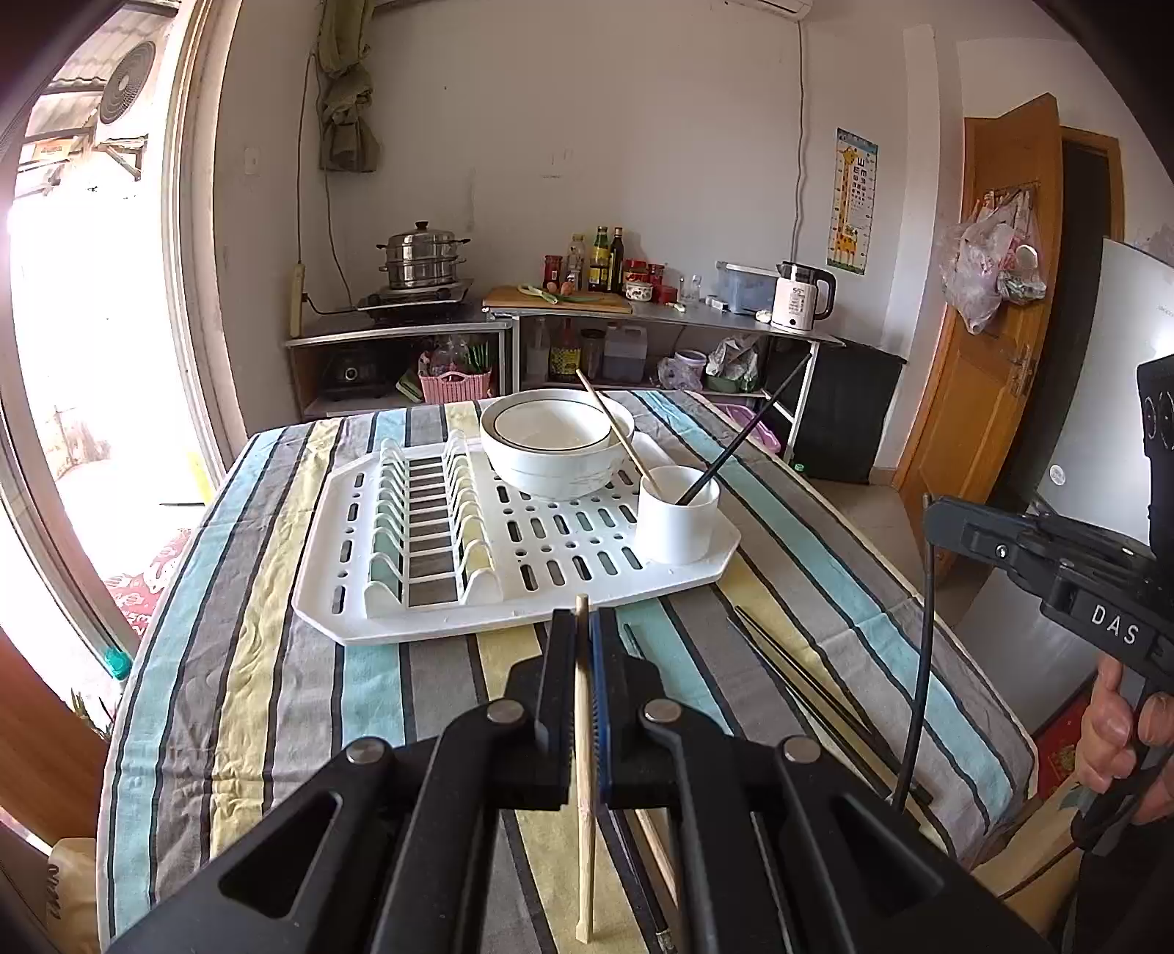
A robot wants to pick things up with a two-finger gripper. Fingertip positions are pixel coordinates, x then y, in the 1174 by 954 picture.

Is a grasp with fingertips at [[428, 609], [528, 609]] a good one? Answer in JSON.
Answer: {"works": false, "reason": "slips"}

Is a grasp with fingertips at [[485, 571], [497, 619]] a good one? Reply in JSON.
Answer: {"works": true}

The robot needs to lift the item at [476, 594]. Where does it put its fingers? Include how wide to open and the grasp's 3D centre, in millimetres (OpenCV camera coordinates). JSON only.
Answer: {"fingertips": [[435, 597], [532, 596]], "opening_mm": 74, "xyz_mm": [-72, 69, 327]}

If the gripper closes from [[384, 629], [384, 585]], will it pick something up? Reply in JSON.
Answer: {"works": true}

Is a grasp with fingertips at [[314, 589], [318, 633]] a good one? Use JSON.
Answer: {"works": false, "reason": "misses"}

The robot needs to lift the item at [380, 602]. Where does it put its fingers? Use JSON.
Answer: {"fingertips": [[351, 608], [415, 602]]}

